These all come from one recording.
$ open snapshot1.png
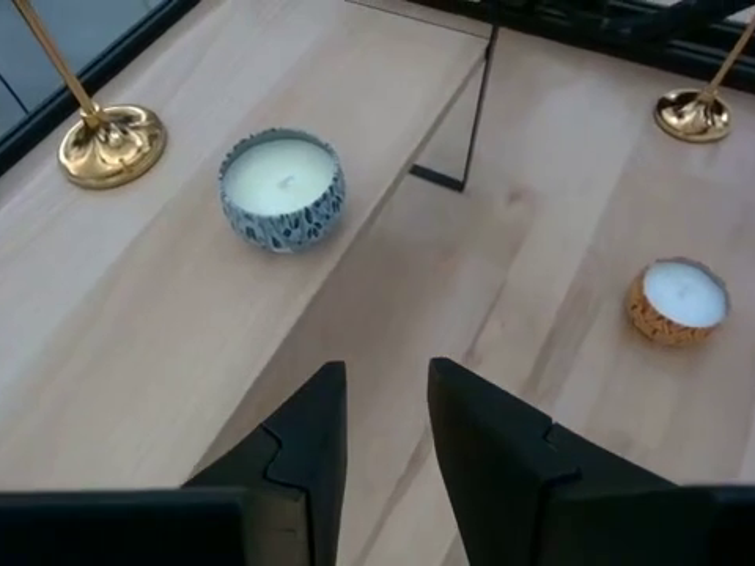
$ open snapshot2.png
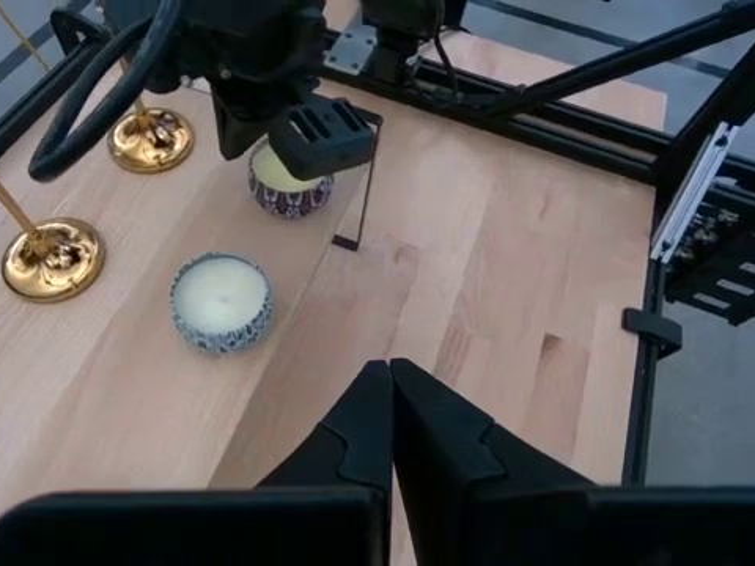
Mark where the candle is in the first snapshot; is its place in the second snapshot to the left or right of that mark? Left.
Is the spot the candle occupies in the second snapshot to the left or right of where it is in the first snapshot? Left.
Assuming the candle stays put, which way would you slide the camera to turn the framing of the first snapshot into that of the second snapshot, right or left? Right.
